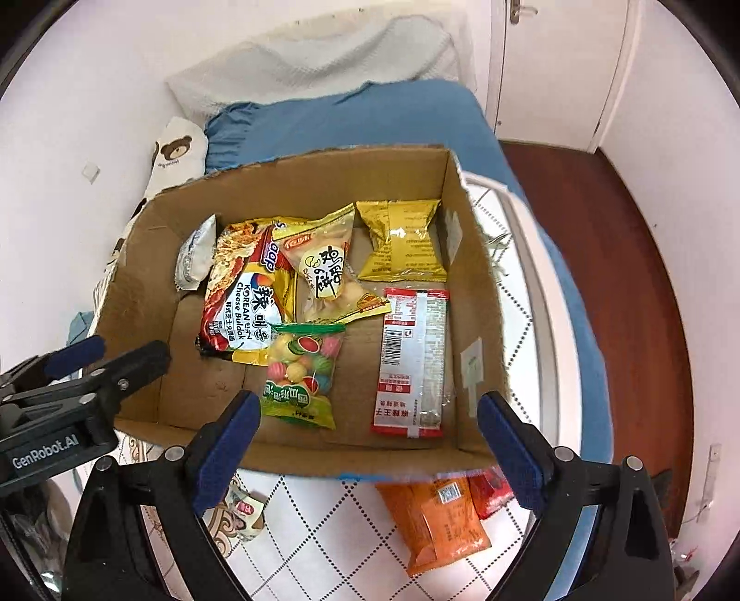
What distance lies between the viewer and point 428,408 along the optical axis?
0.728ft

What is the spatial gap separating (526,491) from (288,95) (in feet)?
5.29

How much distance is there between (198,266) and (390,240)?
205 millimetres

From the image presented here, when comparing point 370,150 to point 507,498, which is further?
point 370,150

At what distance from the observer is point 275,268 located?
0.875ft

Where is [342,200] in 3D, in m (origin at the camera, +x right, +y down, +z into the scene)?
(-0.025, -0.114, 0.273)

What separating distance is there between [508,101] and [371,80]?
31.94 inches

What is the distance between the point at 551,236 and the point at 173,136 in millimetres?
1891

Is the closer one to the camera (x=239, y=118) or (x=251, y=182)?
(x=251, y=182)

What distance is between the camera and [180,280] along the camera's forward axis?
274mm

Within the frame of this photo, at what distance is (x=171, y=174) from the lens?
0.91 m

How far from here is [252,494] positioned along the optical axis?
0.23 m

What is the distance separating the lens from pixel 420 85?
99.6 cm

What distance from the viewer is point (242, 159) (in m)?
0.98

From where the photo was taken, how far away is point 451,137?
0.83m

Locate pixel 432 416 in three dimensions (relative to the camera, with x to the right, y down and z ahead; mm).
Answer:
(54, 85, 220)

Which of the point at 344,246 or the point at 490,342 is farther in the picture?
the point at 344,246

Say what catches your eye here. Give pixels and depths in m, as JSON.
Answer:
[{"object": "open cardboard box", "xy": [143, 259], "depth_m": 0.247}, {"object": "white diamond-pattern quilt", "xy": [323, 531], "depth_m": 0.204}, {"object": "Korean noodle pack", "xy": [245, 291], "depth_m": 0.255}, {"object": "orange pack", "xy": [439, 522], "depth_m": 0.180}, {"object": "small wrapped snack", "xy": [245, 511], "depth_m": 0.214}, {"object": "biscuit bag", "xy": [323, 268], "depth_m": 0.244}]
